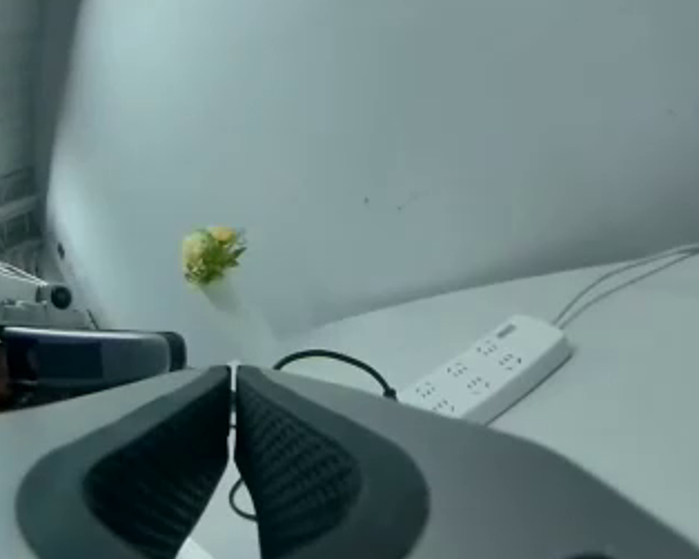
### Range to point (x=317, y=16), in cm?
50.4cm

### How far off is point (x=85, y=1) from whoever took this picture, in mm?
721mm

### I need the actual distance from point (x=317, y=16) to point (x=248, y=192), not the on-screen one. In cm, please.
46.4cm

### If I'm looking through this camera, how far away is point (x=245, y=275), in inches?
39.5in

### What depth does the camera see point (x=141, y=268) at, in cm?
147.4cm

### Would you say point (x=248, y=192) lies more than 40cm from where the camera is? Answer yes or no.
yes

